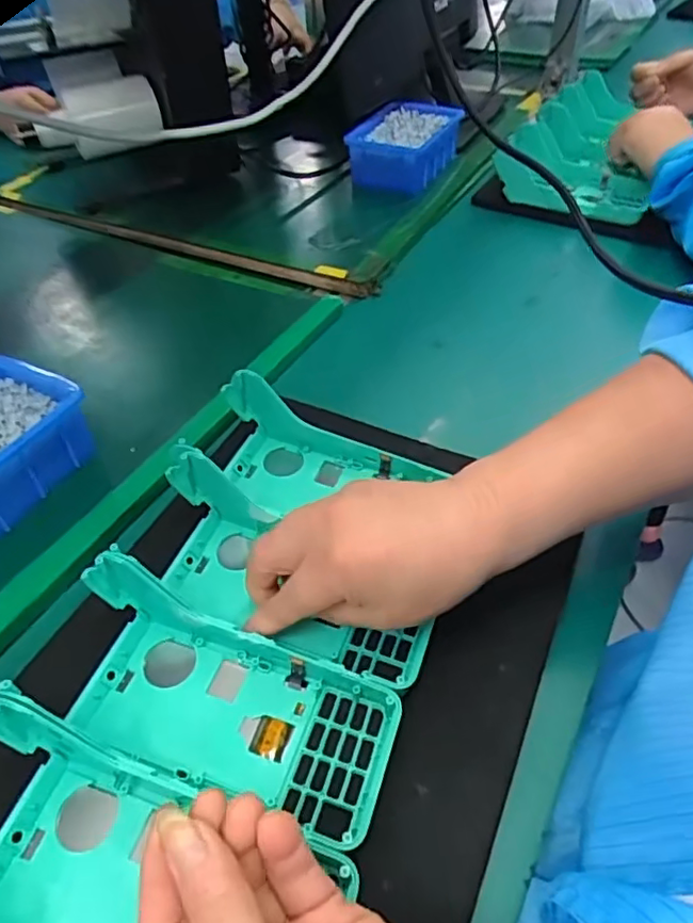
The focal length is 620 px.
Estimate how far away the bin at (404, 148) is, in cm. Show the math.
Edges: (344, 144), (456, 144)
Actual size ≈ 13.3 cm
Size in the image = 456 - 344 = 112 px
Depth = focal length * actual size / size in the image = 620 * 13.3 / 112 = 73.6 cm
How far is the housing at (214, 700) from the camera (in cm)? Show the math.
Edges: (81, 578), (393, 740)
Actual size ≈ 16.6 cm
Size in the image = sqrt((393 - 81)^2 + (740 - 578)^2) = 352 px
Depth = focal length * actual size / size in the image = 620 * 16.6 / 352 = 29.2 cm
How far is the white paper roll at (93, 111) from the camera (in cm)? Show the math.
Edges: (37, 135), (158, 105)
Actual size ≈ 14.4 cm
Size in the image = sqrt((158 - 37)^2 + (135 - 105)^2) = 125 px
Depth = focal length * actual size / size in the image = 620 * 14.4 / 125 = 71.4 cm
